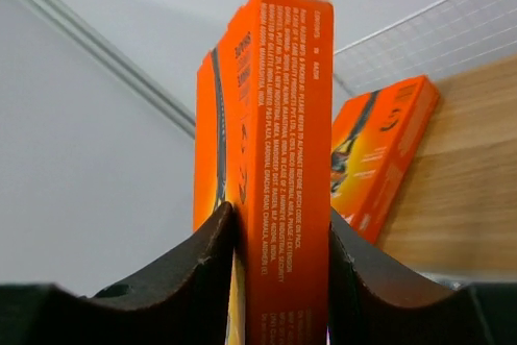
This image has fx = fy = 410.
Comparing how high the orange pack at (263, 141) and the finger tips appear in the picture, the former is higher.
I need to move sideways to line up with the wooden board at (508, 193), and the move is 13.5 centimetres right.
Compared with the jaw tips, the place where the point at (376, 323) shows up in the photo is lower.
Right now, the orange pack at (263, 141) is 4.7 centimetres from the gripper tips.
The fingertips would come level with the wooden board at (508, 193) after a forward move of 5.5 centimetres.
